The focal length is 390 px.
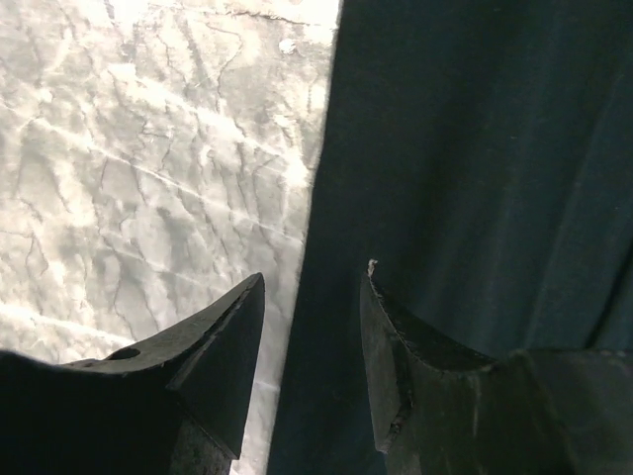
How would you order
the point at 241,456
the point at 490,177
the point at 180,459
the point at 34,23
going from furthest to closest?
the point at 241,456, the point at 490,177, the point at 34,23, the point at 180,459

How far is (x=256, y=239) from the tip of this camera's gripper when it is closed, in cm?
3.1

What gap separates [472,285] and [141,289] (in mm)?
146

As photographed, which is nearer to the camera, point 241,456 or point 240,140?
point 240,140

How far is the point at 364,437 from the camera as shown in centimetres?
20.9

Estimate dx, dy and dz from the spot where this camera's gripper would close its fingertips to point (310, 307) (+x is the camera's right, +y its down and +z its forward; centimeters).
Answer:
(-0.1, 1.3, 2.4)

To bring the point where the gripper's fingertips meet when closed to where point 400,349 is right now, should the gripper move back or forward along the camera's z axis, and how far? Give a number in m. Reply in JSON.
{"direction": "back", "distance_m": 0.070}

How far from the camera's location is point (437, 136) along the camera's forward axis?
151 millimetres

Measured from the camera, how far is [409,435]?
2.42 inches

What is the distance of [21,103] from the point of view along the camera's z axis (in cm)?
13.1

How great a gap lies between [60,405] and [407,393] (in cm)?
4.7

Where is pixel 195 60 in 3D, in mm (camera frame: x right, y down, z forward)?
(-45, -60, 134)

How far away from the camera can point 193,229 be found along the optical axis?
0.511 ft

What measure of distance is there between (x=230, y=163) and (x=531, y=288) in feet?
0.494

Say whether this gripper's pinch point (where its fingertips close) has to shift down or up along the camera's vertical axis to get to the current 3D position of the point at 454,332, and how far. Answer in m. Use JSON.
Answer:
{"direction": "down", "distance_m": 0.029}

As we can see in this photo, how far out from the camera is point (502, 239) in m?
0.174

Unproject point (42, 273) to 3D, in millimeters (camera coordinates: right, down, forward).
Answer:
(-113, 15, 154)

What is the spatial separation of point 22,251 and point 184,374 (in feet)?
0.411

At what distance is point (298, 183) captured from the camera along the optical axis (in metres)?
0.155

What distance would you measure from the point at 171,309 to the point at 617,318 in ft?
0.727

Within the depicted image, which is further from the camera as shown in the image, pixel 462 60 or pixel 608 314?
pixel 608 314

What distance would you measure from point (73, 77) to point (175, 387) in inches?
4.71

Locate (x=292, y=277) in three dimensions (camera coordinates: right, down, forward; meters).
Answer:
(-0.014, 0.018, 0.170)

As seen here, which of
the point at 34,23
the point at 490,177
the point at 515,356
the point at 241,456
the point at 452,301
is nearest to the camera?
the point at 515,356

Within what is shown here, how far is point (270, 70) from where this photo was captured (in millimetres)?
138

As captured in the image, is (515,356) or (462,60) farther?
(462,60)

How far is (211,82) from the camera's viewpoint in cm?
13.7
